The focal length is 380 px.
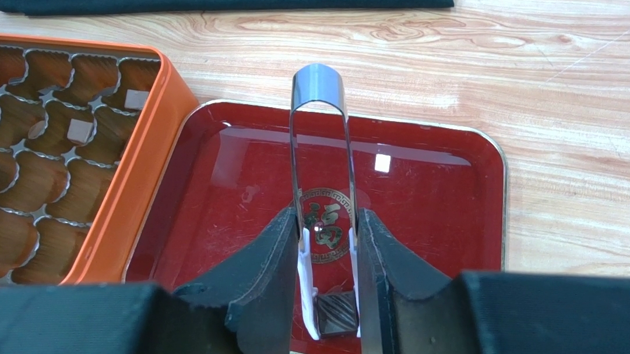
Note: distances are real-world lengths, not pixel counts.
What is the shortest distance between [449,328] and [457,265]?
0.22m

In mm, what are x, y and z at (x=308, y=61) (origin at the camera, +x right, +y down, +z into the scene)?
(-5, -101, 329)

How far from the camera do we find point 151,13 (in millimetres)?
380

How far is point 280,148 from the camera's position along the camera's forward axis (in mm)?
295

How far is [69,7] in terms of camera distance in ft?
1.27

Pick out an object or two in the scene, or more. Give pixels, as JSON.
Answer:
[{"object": "square chocolate", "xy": [336, 311]}]

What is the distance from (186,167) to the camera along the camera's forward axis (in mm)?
293

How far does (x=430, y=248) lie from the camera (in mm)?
249

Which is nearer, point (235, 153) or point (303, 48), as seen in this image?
point (235, 153)

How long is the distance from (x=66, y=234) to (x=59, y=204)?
0.070 ft

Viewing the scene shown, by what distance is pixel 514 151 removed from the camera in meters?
0.27

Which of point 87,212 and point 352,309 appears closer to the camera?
point 352,309

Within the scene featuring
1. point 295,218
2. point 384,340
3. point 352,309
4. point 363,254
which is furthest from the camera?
point 352,309

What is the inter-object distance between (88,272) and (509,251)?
0.26 m

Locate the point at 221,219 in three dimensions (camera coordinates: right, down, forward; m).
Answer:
(-0.069, 0.031, 0.278)

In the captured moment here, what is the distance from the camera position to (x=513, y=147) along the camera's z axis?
273mm

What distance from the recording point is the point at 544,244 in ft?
0.80

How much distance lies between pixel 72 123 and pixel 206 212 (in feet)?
0.40
